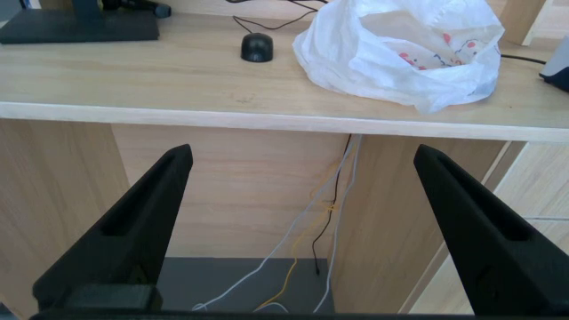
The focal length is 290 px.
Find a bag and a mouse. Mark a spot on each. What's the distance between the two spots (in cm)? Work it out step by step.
Bag: pixel (415, 36), depth ≈ 47.6 cm
Mouse: pixel (255, 44), depth ≈ 43.0 cm
Difference across the image ≈ 26.5 cm
Depth difference = 47.6 - 43.0 = 4.6 cm
Straight-line distance = √(difference across the image² + depth difference²) = √(26.5² + 4.6²) = 26.9 cm
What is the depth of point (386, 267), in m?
0.663
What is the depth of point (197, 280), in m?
1.099
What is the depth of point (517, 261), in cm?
7.3
